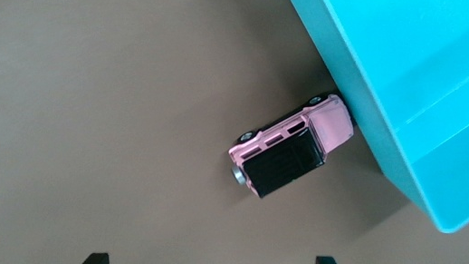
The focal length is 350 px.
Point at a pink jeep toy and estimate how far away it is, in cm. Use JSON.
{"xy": [273, 155], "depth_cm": 32.3}
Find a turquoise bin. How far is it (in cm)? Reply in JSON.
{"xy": [410, 2], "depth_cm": 35.4}
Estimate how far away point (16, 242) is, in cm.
35.7
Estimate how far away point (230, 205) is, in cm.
38.7
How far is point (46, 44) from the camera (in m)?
0.309
